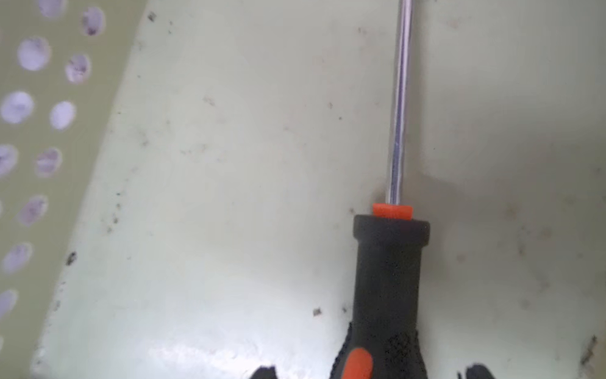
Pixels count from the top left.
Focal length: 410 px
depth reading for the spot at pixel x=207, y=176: 6.2 inches
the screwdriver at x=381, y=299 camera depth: 5.0 inches
